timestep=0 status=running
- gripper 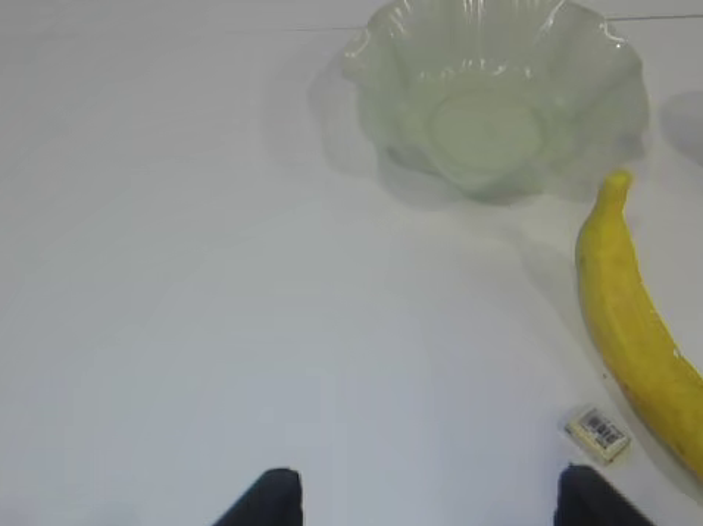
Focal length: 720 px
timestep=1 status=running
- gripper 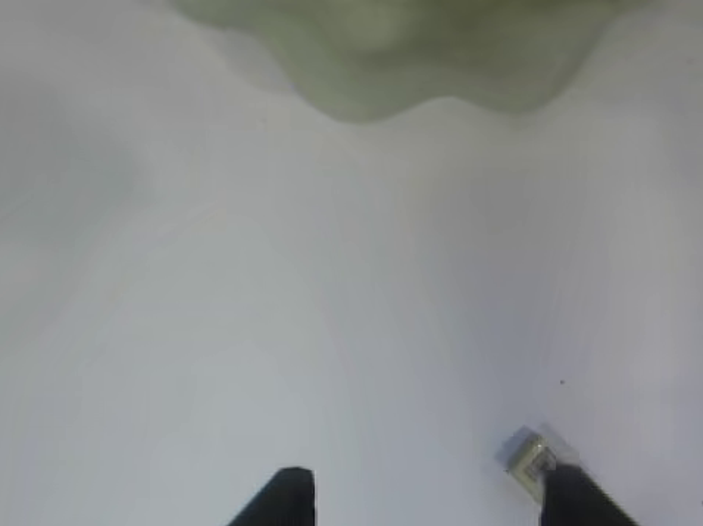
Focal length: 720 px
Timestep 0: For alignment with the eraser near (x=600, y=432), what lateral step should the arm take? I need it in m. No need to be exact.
right 0.10

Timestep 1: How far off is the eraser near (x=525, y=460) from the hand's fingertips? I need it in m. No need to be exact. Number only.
0.22

